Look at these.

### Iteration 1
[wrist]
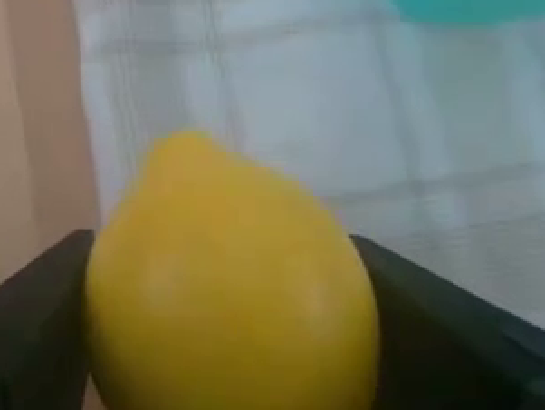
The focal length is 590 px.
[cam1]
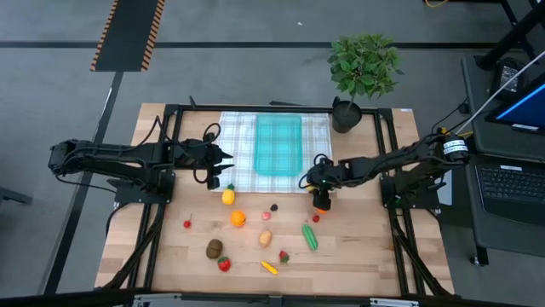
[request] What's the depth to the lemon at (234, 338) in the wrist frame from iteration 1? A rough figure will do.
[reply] about 75 millimetres

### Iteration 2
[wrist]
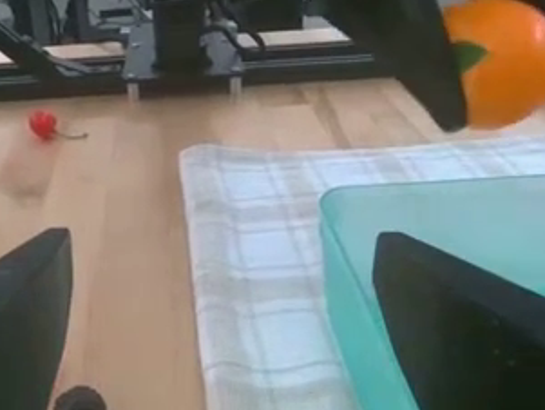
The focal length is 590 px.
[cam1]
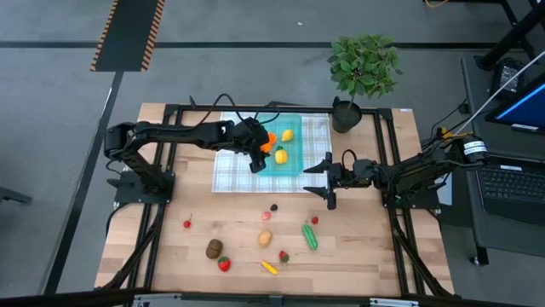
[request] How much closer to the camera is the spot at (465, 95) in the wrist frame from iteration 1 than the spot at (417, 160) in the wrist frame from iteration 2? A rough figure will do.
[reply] 335 millimetres

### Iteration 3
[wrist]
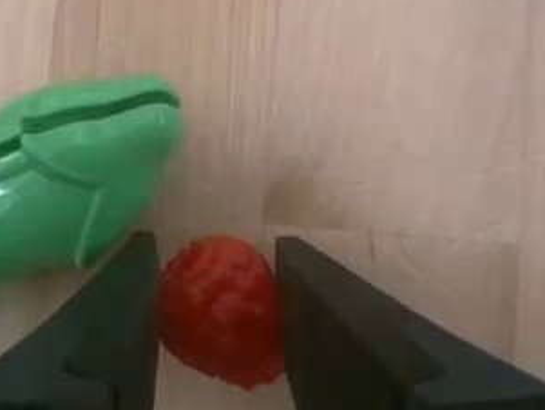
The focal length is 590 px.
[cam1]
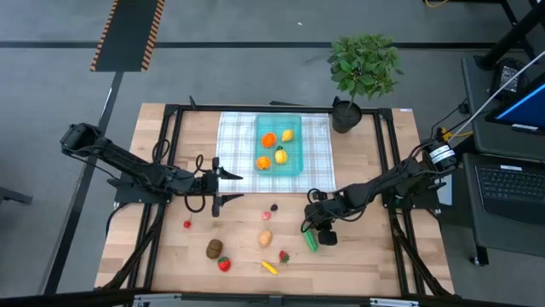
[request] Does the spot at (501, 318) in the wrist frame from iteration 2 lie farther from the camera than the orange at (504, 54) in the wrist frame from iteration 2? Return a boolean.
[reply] false
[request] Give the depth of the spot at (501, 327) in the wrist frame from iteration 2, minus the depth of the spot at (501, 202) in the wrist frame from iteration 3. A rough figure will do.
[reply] -41 millimetres
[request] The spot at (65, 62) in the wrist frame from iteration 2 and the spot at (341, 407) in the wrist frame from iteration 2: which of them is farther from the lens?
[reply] the spot at (65, 62) in the wrist frame from iteration 2
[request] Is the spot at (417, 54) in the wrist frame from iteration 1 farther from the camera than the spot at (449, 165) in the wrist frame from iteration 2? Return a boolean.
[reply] false
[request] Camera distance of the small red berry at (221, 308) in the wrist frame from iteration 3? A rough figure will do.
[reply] about 100 millimetres
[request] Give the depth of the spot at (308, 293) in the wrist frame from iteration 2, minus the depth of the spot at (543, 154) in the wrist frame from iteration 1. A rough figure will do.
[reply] 199 millimetres
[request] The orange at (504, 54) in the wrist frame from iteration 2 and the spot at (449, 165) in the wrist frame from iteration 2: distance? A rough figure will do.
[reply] about 249 millimetres
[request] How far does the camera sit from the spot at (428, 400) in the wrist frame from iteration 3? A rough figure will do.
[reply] about 61 millimetres
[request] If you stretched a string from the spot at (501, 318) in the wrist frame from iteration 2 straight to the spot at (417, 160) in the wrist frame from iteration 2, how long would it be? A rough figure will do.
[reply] about 411 millimetres
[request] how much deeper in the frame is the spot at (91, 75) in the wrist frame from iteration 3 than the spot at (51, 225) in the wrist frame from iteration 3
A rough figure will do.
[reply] about 27 millimetres
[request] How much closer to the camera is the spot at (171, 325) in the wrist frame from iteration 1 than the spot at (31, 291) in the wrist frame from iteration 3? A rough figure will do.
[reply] 41 millimetres
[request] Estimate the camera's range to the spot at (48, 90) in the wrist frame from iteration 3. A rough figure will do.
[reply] about 93 millimetres
